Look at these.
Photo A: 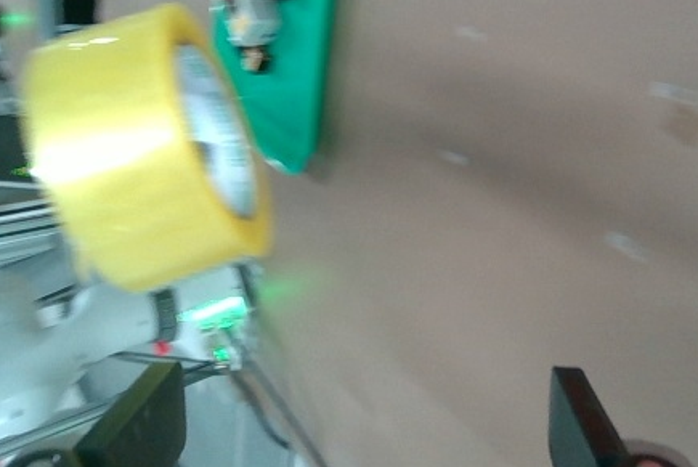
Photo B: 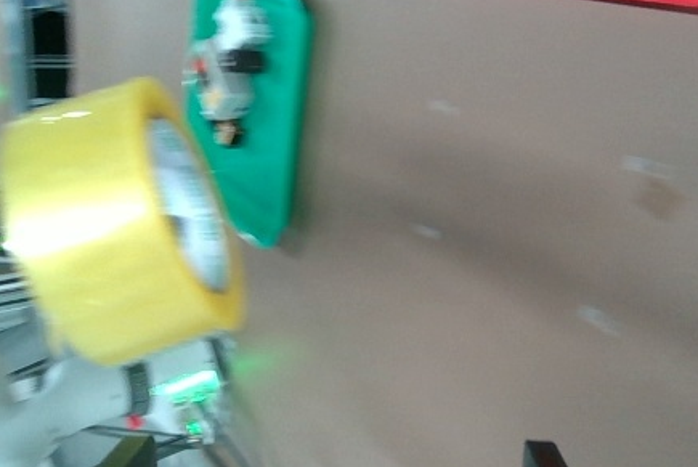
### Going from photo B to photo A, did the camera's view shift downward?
yes

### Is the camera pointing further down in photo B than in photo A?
no

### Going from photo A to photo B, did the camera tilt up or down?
up

